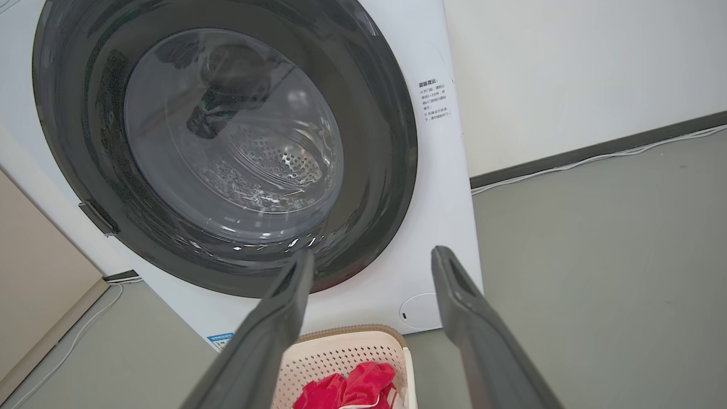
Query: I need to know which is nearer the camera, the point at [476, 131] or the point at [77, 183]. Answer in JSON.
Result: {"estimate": "point at [77, 183]"}
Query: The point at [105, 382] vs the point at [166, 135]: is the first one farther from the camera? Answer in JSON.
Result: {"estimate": true}
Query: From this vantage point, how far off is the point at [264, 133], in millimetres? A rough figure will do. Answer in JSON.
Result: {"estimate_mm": 415}
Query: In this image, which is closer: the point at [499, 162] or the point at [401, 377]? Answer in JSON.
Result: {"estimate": "point at [401, 377]"}
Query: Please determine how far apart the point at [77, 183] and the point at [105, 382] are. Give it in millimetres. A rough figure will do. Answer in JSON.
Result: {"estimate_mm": 694}
